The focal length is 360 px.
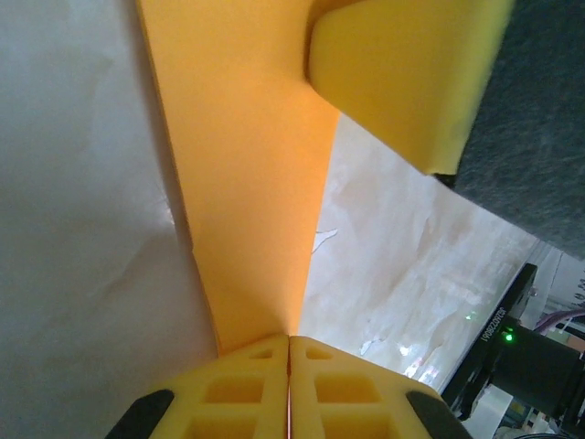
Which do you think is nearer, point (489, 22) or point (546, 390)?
point (489, 22)

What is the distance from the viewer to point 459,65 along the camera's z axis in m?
0.054

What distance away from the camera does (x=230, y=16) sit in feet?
0.208

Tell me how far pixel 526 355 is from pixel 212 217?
344 millimetres

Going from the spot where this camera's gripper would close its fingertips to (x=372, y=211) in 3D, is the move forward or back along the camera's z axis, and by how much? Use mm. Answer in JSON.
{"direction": "forward", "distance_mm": 26}

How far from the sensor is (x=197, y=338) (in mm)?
84

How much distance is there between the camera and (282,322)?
0.099m

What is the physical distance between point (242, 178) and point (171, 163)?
0.016m

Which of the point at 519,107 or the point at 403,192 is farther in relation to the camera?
the point at 403,192

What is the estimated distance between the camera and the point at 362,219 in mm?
117

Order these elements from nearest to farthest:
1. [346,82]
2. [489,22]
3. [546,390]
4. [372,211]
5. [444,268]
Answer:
1. [489,22]
2. [346,82]
3. [372,211]
4. [444,268]
5. [546,390]

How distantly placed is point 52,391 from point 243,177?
0.174 ft

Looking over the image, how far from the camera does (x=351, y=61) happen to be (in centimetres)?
6.9

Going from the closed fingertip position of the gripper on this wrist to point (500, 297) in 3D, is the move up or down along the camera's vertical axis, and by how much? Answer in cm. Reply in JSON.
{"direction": "down", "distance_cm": 3.6}

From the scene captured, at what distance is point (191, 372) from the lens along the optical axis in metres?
0.071

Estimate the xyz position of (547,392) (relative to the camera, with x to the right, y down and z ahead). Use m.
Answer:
(0.214, 0.140, 0.293)

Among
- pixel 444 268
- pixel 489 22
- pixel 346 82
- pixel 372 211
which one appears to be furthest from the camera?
pixel 444 268

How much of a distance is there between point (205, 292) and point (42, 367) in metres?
0.032

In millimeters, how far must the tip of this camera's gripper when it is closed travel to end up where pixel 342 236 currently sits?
39

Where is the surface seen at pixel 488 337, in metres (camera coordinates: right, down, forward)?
(0.181, 0.103, 0.318)

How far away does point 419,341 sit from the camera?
200mm

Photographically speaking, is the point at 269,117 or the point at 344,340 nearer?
the point at 269,117

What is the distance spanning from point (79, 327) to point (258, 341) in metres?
0.039

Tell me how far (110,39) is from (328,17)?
4.1cm

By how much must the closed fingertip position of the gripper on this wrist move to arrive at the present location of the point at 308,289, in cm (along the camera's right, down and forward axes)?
(0.6, -1.4, 1.5)

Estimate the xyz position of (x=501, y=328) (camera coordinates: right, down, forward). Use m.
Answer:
(0.198, 0.098, 0.328)

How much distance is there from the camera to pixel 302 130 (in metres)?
0.083
